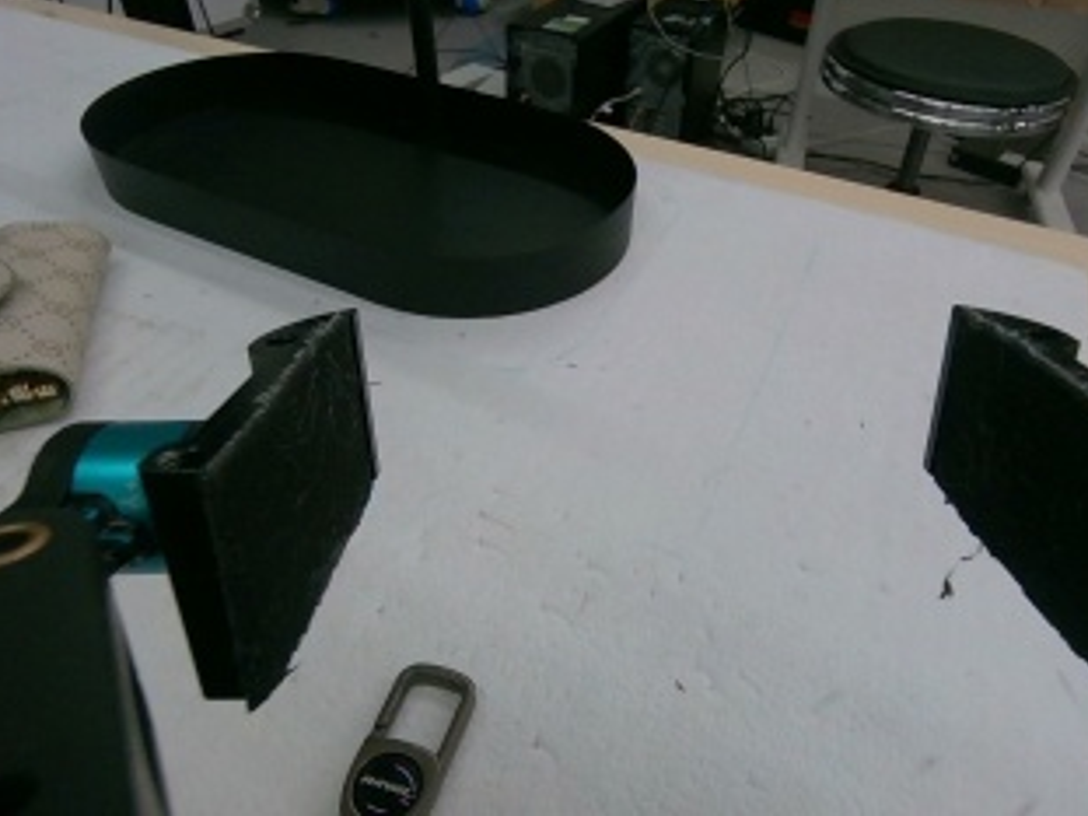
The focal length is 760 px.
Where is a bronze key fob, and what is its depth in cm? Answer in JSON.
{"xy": [397, 772], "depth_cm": 17.9}
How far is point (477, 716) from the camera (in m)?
0.193
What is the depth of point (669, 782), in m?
0.182
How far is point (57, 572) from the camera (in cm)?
6.0
